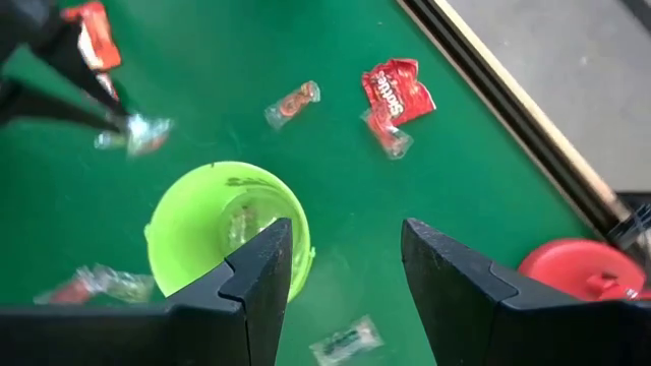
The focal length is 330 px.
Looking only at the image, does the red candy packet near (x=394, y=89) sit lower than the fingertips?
no
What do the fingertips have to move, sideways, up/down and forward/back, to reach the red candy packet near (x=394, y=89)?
7.5 centimetres right, 1.9 centimetres up, 31.8 centimetres forward
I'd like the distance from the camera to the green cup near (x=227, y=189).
around 37.6 centimetres
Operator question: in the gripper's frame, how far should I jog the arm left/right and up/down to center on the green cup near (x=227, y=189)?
12.0 centimetres left, 8.5 centimetres down
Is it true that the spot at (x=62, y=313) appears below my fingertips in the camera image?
yes
